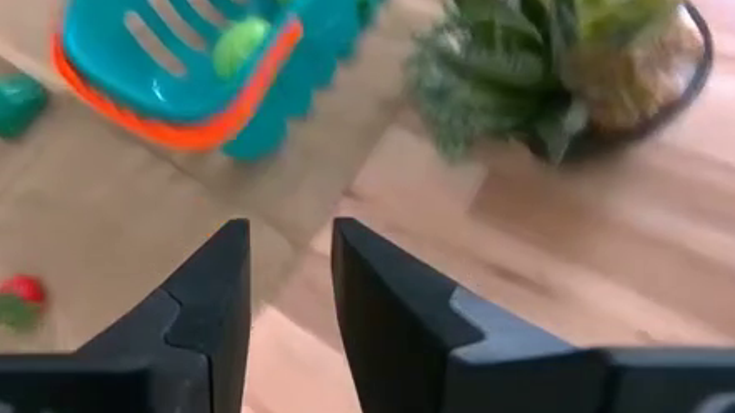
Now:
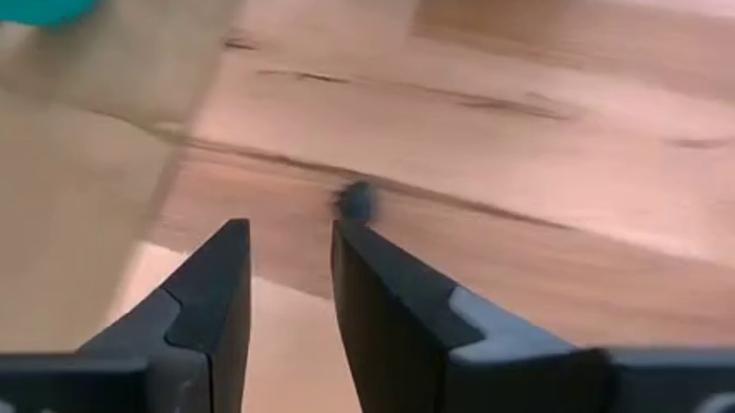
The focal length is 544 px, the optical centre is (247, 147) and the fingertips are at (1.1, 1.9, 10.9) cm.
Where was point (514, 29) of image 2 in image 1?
[540, 225]
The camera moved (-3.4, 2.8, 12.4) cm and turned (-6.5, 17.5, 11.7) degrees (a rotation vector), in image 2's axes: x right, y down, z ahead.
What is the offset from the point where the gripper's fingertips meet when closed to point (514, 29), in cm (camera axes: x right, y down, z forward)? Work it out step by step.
Same point in image 1: (540, 225)
Lens distortion: small
Without the rotation = (540, 225) rotated by (6.5, -17.5, -11.7) degrees = (353, 119)
Disparity in x = 353 - 514 = -161 px
Pixels from centre = 353 - 247 = 106 px
Depth = (focal length × move right - pixels from centre × move ahead) / disparity = (544 × (-3.4) - 106 × 12.4) / (-161) = (-1849.6 - 1314.4) / (-161) = -3164 / (-161) = 19.7 cm
Right of the camera = (x - centre x) × depth / focal length = (514 - 247) × 19.7 / 544 = 9.7 cm
Down from the camera = (y - centre y) × depth / focal length = (29 - 147) × 19.7 / 544 = -4.3 cm
From the fingertips = (right, down, depth) - fingertips = (9.7, -4.3, 19.7) - (1.1, 1.9, 10.9) = (8.6, -6.2, 8.8) cm
Between the fingers? no
